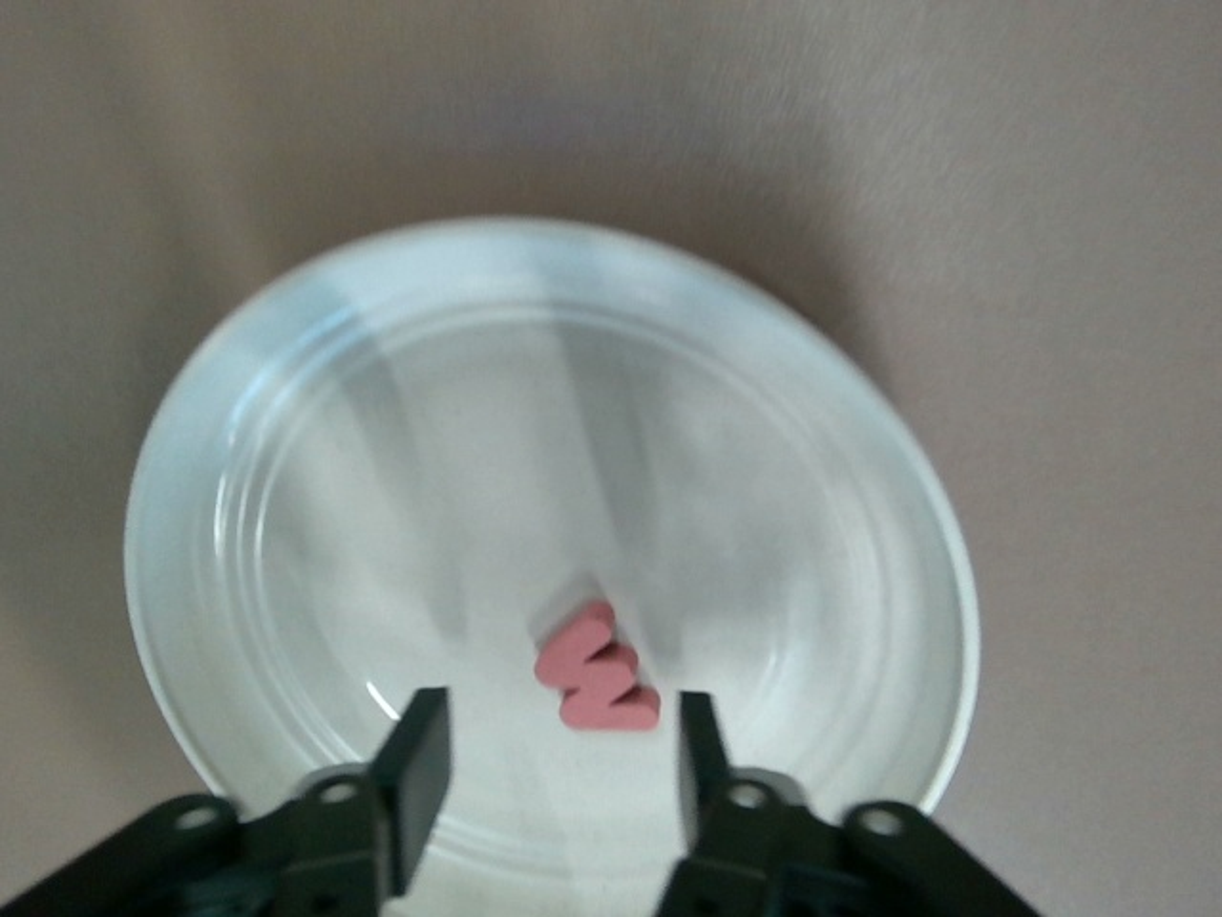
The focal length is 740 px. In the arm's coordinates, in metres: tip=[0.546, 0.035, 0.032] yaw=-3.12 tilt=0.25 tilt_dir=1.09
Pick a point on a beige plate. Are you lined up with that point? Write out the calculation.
Beige plate: pixel (382, 497)
Where the gripper would land: (582, 671)
Gap right in the picture ≈ -0.049 m
Gap up in the picture ≈ 0.042 m
Picture right, in the arm's axes = (cos(yaw), sin(yaw)) = (cos(-3.12), sin(-3.12)) = (-1.000, -0.022)
Picture up, in the arm's axes = (-sin(yaw), cos(yaw)) = (0.022, -1.000)
Move = gap right × picture right + gap up × picture up = -0.049 × (-1.000, -0.022) + 0.042 × (0.022, -1.000) = (0.050, -0.041) m
Target = tip + move = (0.546, 0.035) + (0.050, -0.041) = (0.596, -0.006) m
Distance to move = √(0.050² + (-0.041)²) = 0.065 m
Lined up (within 0.02 m)? 0.065 ≥ 0.02, so no
